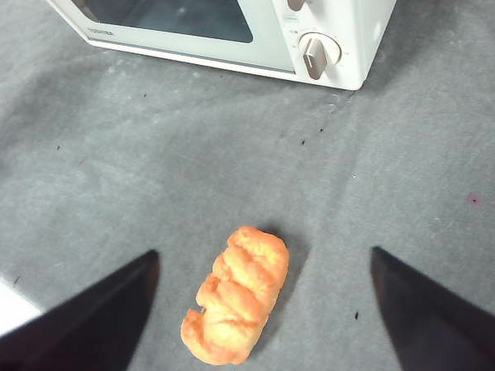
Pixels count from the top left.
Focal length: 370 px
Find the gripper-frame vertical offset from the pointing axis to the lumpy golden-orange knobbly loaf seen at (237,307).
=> down 0.127 meters
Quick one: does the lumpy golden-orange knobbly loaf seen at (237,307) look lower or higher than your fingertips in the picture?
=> lower
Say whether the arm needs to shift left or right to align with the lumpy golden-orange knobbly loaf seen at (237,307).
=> left
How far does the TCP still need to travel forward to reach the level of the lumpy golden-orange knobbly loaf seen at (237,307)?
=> 0.123 meters
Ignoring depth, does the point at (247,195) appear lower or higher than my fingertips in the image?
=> higher
